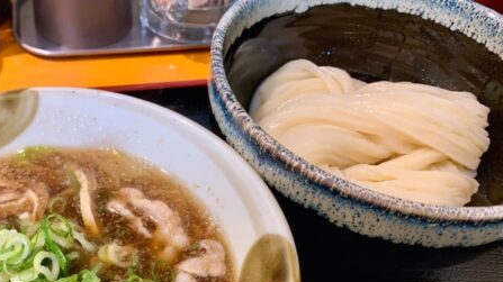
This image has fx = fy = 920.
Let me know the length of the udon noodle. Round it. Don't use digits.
Five inches.
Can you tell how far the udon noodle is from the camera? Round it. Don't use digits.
Nineteen inches.
